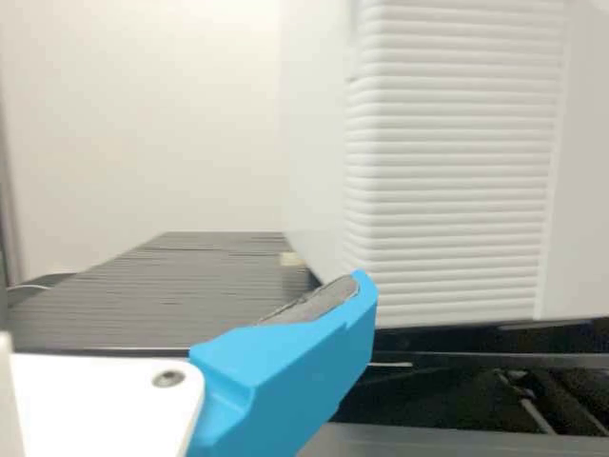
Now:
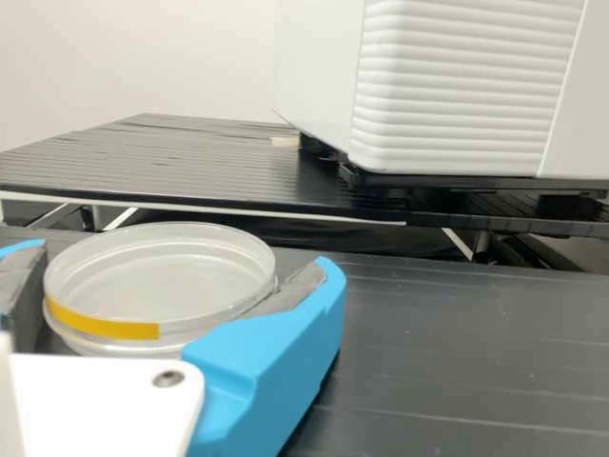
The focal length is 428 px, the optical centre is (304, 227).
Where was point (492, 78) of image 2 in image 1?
[471, 234]
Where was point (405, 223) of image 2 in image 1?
[411, 364]
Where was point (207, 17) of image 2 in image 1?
[223, 141]
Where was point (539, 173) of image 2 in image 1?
[536, 317]
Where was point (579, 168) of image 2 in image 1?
[580, 309]
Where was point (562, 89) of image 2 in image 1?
[546, 237]
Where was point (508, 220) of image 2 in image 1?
[517, 357]
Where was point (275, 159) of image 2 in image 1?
[283, 284]
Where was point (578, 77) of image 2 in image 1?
[559, 225]
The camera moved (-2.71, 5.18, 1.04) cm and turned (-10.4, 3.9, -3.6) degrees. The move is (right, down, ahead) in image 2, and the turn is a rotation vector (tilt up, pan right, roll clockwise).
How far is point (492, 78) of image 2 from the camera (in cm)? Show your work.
In image 1: (471, 234)
Lens distortion: small
Without the rotation = (471, 234) rotated by (10.4, -3.9, 3.6) degrees = (442, 166)
Disparity in y = 166 - 78 = 88 px
Pixels from centre = 166 - 227 = -61 px
Depth = (focal length * move down - pixels from centre * move ahead) / disparity = (428 * 5.18 - (-61) * 1.04) / 88 = (2217.04 - (-63.44)) / 88 = 2280.48 / 88 = 25.9 cm
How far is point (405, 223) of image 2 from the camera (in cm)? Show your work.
In image 1: (411, 364)
Lens distortion: small
Without the rotation = (411, 364) rotated by (10.4, -3.9, 3.6) degrees = (371, 286)
Disparity in y = 286 - 223 = 63 px
Pixels from centre = 286 - 227 = 59 px
Depth = (focal length * move down - pixels from centre * move ahead) / disparity = (428 * 5.18 - 59 * 1.04) / 63 = (2217.04 - 61.36) / 63 = 2155.68 / 63 = 34.2 cm
